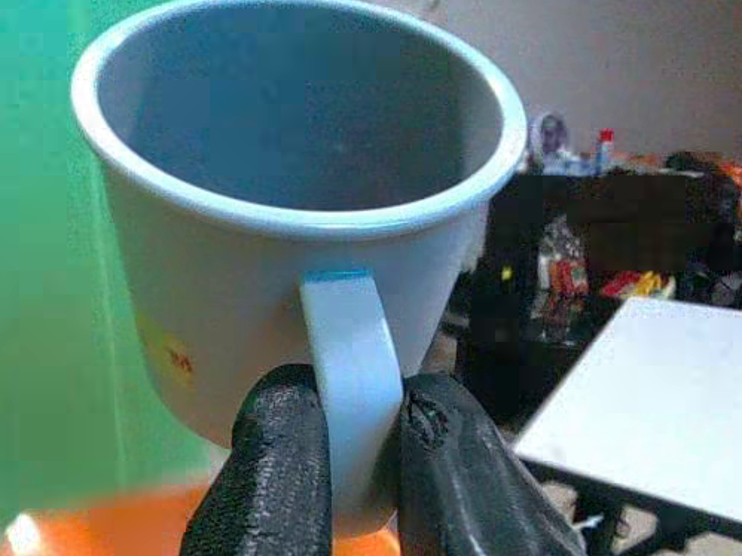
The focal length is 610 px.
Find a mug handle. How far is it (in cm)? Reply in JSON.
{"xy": [350, 333], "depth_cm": 8.7}
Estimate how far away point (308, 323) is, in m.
0.088
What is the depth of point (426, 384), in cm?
8.6
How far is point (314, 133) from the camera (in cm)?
15.1
